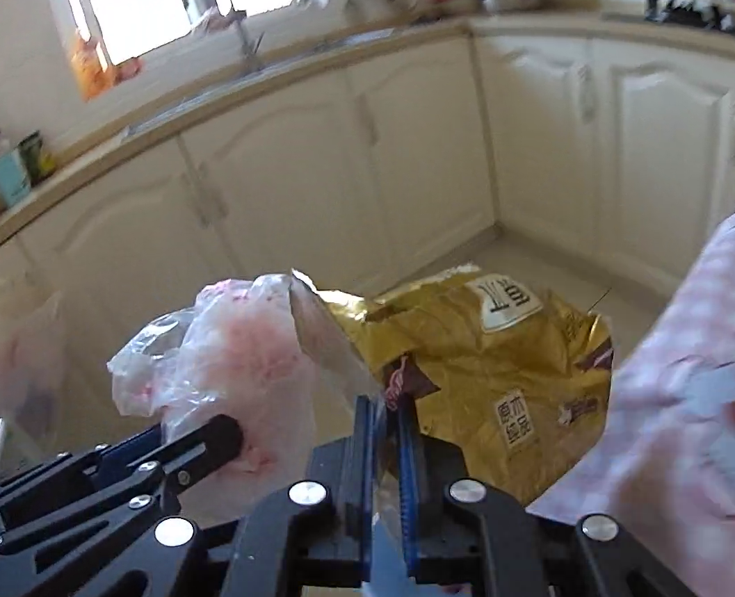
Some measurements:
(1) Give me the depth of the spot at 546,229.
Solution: 128 centimetres
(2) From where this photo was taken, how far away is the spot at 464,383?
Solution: 13 centimetres
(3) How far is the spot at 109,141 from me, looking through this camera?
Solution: 103 centimetres
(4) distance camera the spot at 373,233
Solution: 121 centimetres
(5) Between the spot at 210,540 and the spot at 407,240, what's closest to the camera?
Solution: the spot at 210,540
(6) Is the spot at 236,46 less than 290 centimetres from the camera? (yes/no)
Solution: yes
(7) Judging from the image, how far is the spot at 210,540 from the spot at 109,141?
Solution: 131 centimetres
